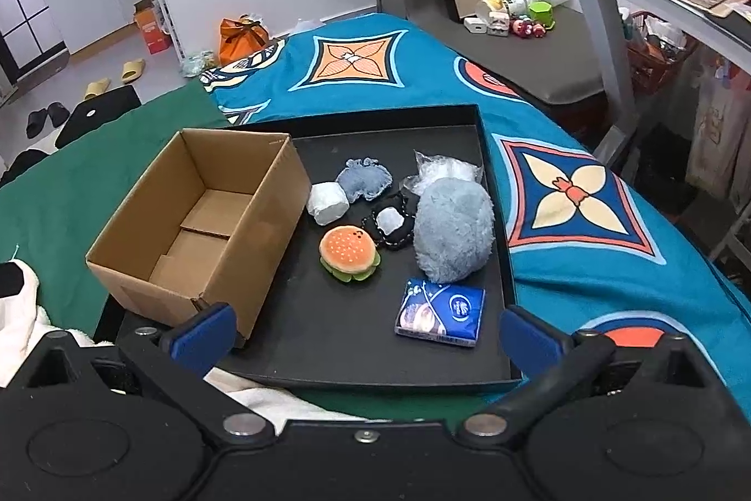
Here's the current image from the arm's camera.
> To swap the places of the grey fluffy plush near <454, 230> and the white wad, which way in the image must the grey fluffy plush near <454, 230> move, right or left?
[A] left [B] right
A
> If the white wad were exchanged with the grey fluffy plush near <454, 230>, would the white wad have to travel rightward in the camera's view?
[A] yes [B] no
A
